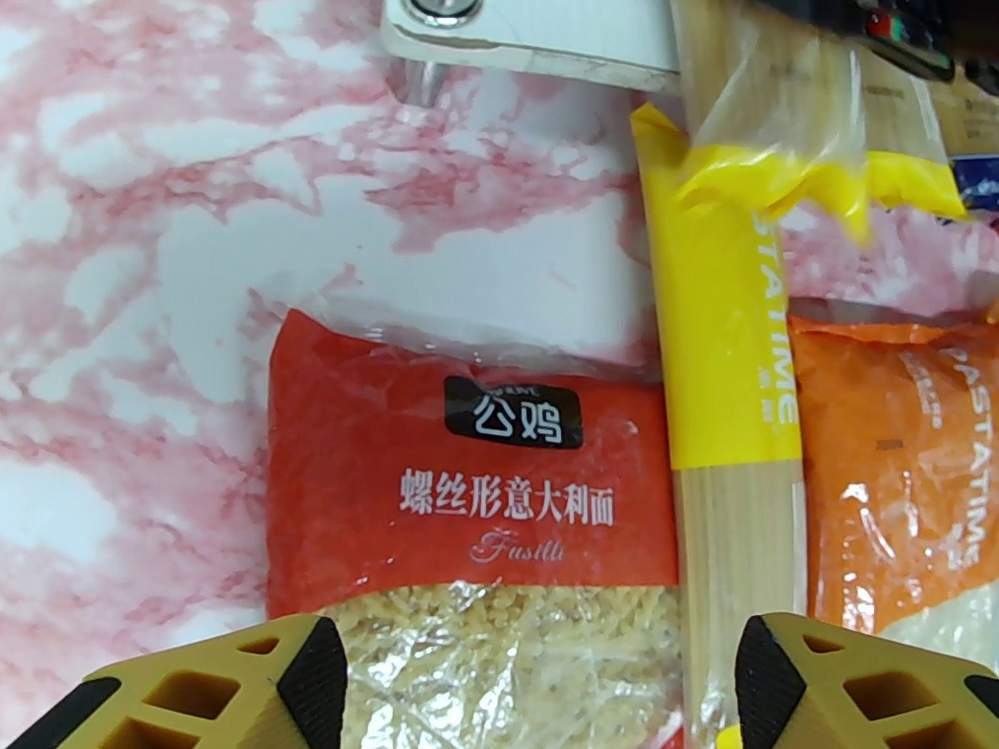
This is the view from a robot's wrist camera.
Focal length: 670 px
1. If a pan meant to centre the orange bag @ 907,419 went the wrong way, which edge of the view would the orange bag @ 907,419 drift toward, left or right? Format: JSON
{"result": "right"}
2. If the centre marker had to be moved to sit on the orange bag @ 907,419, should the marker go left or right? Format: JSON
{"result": "right"}
